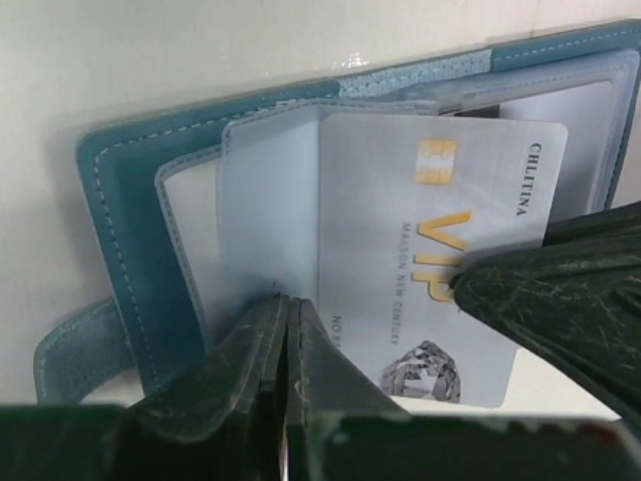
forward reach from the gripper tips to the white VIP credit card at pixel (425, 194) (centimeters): 1.1
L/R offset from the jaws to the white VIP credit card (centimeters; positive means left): -3.3
